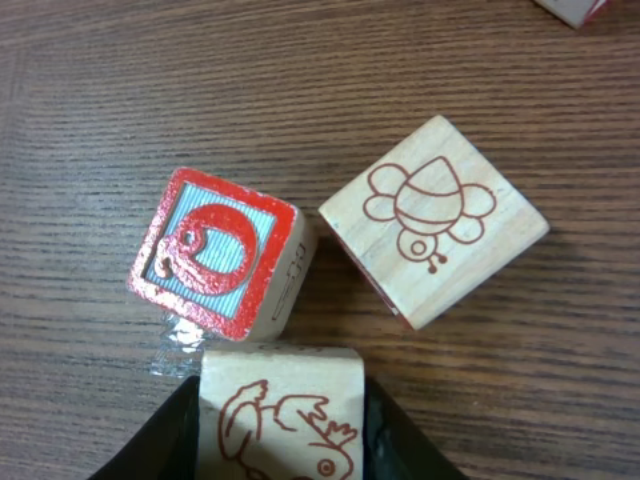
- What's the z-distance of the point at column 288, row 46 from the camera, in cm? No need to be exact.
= 13
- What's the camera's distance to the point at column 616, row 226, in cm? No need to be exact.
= 11
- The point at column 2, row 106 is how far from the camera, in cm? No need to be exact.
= 14
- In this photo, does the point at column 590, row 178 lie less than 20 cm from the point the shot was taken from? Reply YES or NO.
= YES
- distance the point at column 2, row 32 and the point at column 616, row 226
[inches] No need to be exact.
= 8
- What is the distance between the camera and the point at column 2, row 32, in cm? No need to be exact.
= 15
